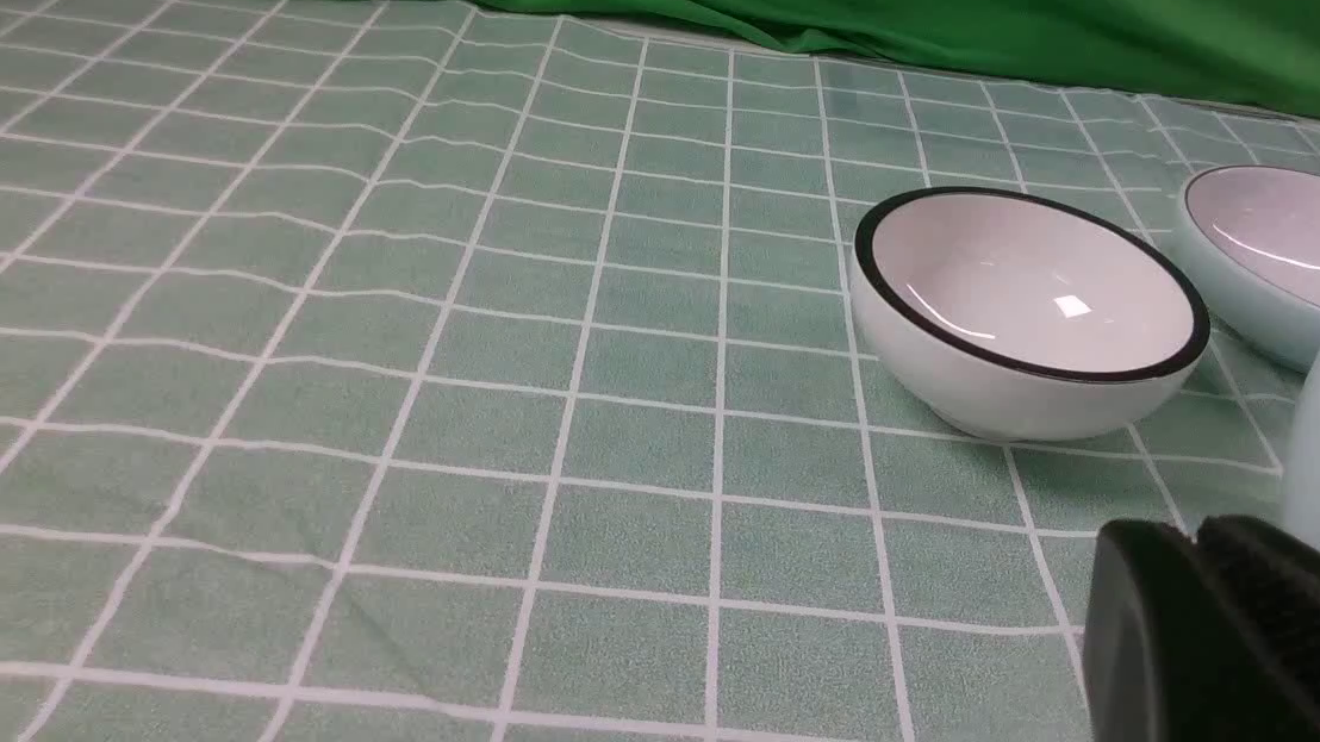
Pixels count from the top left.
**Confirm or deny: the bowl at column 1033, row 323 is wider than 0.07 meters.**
yes

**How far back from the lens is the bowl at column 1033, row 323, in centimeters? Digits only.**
38.0

